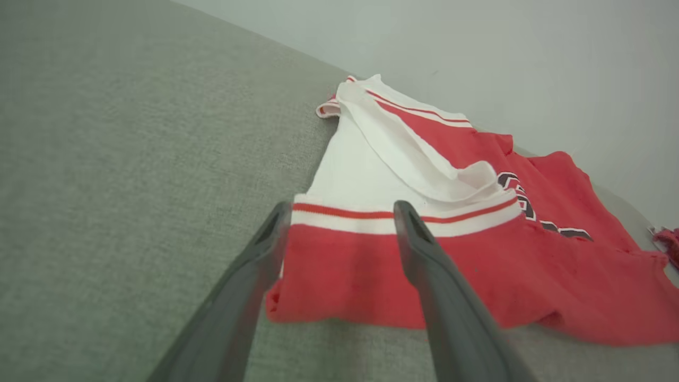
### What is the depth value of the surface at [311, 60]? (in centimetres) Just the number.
29.2

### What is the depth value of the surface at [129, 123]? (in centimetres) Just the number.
13.7

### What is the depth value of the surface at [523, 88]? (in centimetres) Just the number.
54.7

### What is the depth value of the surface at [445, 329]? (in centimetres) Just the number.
6.2

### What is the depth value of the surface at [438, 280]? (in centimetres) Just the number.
7.1

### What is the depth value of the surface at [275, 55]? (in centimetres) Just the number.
26.1

